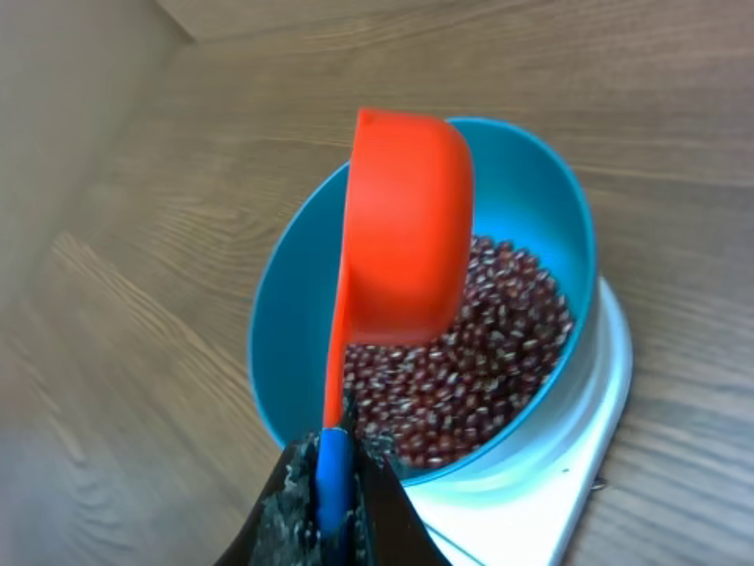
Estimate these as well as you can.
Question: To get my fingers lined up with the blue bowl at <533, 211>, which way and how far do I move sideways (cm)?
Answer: right: 8.7

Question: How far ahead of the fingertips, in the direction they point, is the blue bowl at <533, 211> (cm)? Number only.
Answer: 16.4

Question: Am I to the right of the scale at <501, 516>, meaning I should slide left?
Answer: No

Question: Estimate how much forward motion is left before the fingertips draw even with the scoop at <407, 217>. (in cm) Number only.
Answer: 3.1

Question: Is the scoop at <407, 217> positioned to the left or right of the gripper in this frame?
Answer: right

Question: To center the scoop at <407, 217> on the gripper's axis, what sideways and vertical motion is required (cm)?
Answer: right: 1.2, up: 3.9

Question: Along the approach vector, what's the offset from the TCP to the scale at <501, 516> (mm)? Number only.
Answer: 93

